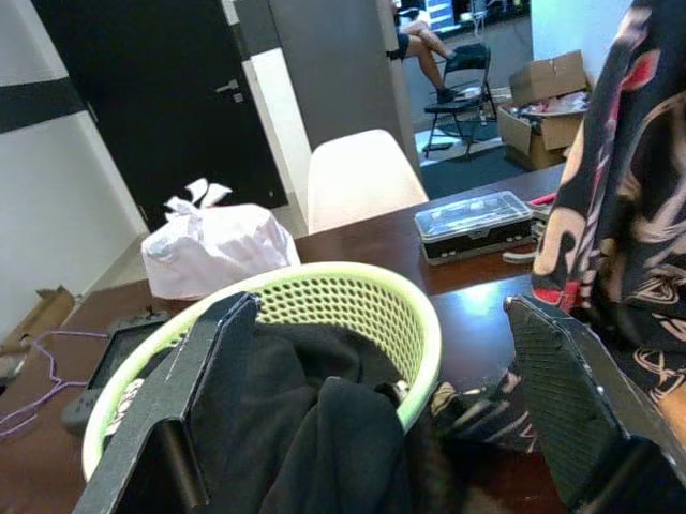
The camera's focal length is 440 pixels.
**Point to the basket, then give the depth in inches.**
(354,311), 19.5 in

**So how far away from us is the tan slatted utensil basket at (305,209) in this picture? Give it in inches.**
Not visible

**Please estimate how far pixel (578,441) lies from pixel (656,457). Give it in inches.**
0.6

